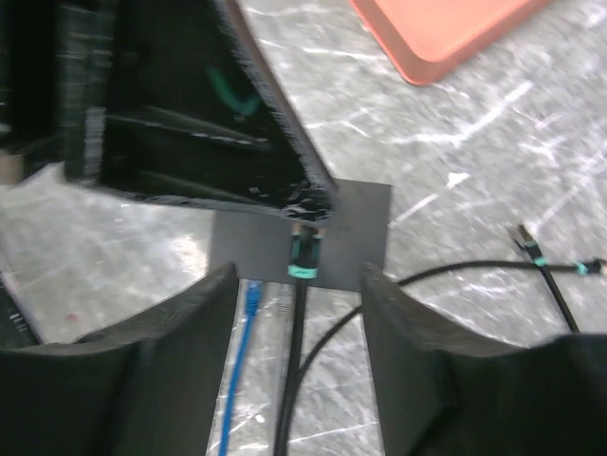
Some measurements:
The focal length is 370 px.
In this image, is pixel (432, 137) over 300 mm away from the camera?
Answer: yes
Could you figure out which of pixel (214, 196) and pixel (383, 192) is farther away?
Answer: pixel (383, 192)
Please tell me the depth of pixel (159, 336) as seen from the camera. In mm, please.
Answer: 77 mm
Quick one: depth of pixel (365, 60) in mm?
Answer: 374 mm
